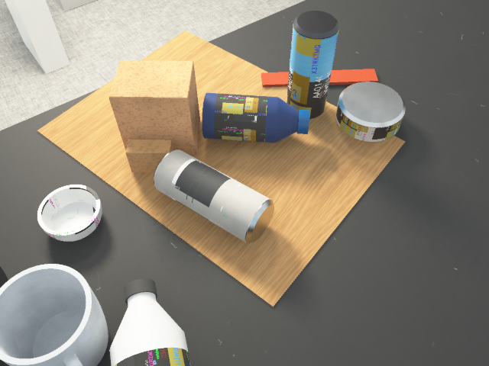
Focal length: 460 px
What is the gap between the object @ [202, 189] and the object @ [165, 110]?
about 0.9 inches

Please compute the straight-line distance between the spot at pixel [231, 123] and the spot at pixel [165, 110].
about 3.2 inches

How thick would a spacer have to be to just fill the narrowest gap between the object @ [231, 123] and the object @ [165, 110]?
about 0.4 inches

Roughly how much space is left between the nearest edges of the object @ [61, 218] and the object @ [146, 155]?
about 2.1 inches

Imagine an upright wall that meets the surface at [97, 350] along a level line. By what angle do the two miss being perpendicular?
about 85°

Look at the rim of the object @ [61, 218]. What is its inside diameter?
about 2.3 inches

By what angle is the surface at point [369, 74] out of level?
about 0°

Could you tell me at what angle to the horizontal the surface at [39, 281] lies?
about 89°

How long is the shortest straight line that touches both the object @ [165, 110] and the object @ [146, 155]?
about 0.3 inches

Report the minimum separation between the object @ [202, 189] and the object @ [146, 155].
about 0.2 inches

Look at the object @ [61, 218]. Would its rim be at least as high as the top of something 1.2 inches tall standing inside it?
no

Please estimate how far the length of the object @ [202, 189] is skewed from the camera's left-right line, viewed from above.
about 34°

